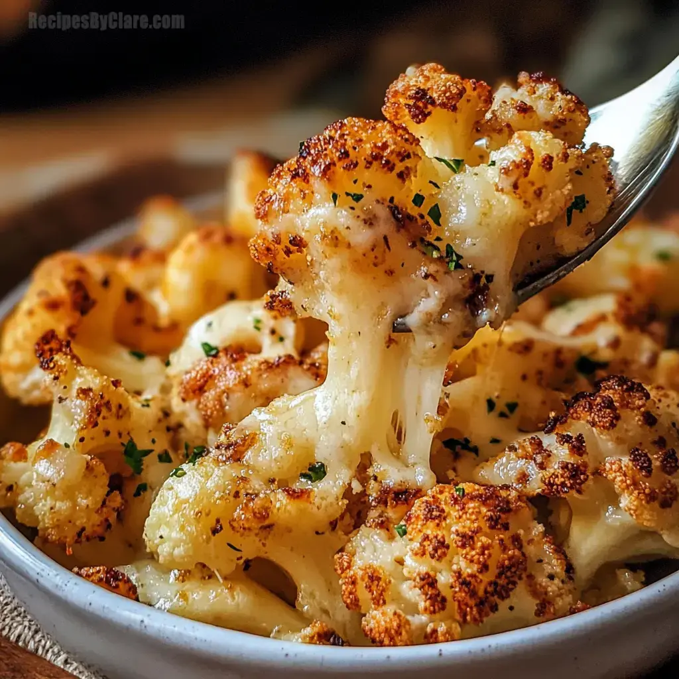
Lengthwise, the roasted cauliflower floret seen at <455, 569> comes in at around 4.6cm.
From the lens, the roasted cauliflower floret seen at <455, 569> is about 25.5cm away.
